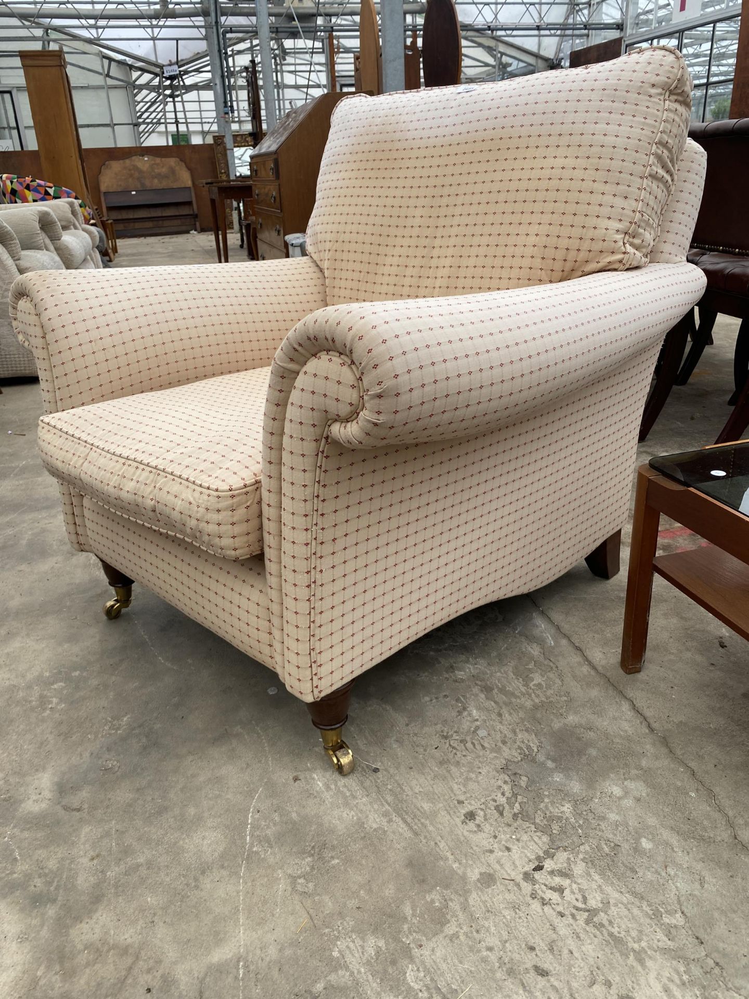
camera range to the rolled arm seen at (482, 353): 1.25m.
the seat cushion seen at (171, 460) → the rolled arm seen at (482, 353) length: 0.51m.
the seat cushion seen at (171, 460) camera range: 1.47m.
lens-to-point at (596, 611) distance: 1.91m.
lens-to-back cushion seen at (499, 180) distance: 1.75m.
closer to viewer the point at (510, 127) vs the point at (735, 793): The point at (735, 793).
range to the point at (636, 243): 1.66m.
